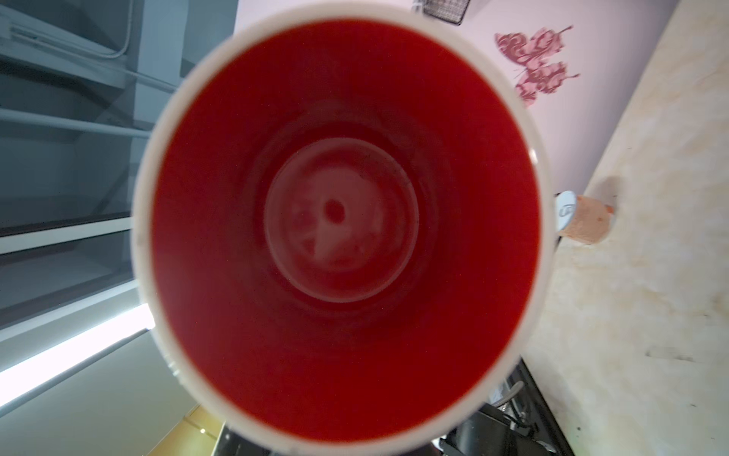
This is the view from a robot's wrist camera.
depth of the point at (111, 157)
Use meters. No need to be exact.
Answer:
1.94
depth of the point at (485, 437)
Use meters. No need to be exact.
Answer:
0.34
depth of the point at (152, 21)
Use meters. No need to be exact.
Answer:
1.80
